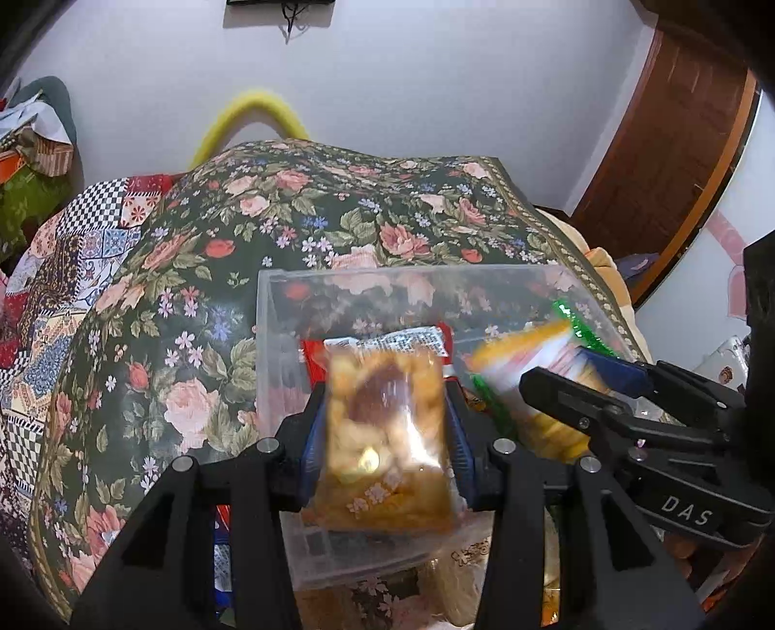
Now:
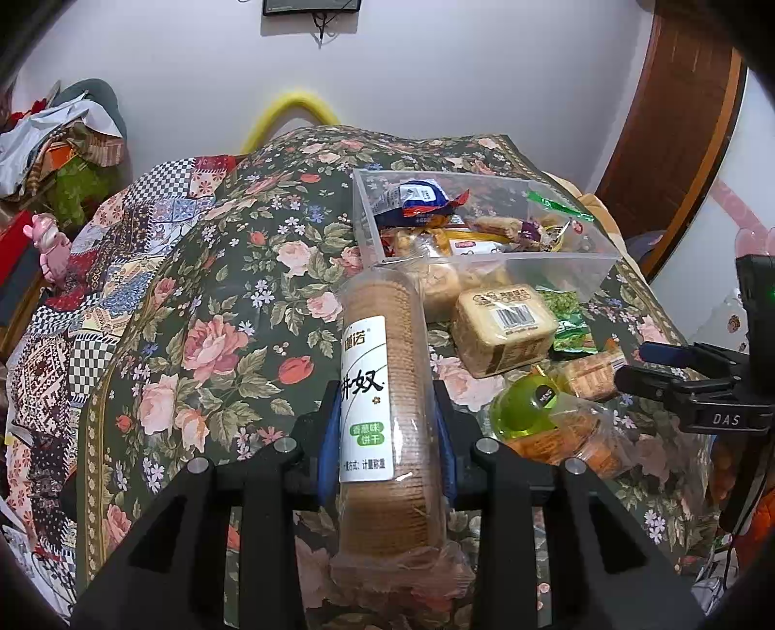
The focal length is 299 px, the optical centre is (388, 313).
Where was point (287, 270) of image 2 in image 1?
[179, 440]
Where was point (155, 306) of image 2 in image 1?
[58, 429]
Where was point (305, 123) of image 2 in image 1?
[261, 130]
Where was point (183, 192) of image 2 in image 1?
[114, 220]
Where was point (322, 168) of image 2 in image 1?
[241, 227]
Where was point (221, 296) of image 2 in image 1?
[107, 477]
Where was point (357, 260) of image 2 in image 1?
hidden
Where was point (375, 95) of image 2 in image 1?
[344, 98]
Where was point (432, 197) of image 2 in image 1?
hidden
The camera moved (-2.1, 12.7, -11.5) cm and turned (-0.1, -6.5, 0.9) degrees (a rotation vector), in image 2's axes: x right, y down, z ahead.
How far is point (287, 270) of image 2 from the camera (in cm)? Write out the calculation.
In image 1: (179, 440)
Lens distortion: too large to triangulate
Depth by eye ≈ 27.7 cm
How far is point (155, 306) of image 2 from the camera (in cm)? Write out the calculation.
In image 1: (58, 429)
Lens distortion: too large to triangulate
Depth by eye ≈ 27.8 cm
